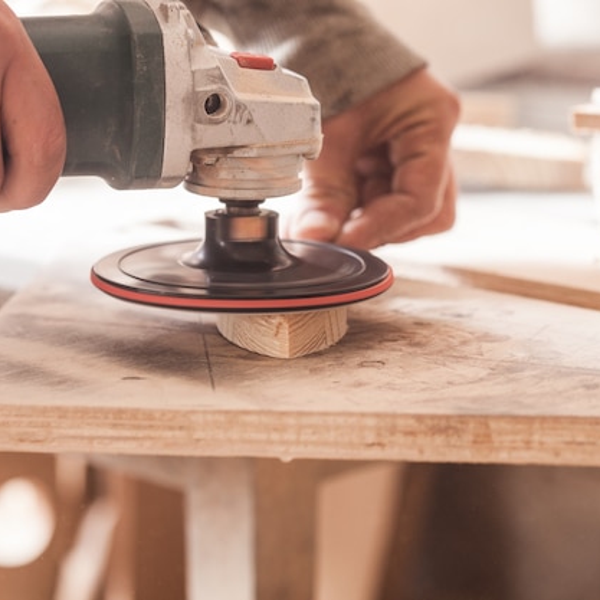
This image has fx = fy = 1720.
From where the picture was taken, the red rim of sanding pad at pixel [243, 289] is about 0.754 m away.
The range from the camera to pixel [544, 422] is 0.694 m.
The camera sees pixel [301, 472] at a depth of 0.974 m.
